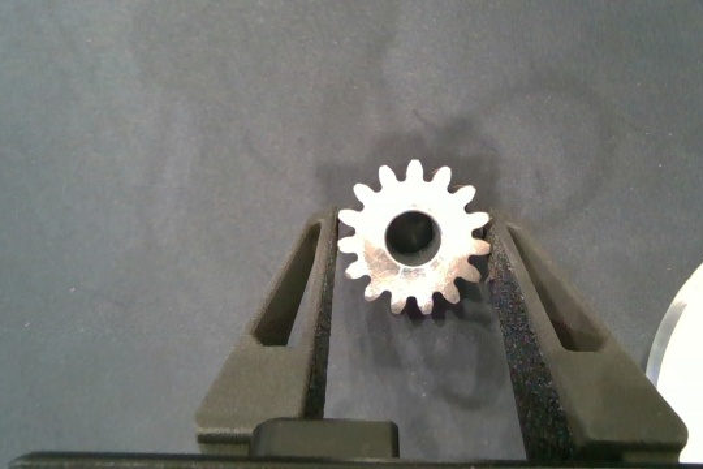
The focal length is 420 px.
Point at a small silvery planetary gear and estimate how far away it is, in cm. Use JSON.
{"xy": [402, 262], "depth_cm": 12.8}
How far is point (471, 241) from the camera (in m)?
0.123
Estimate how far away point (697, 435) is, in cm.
14.6
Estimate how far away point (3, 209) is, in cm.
15.3
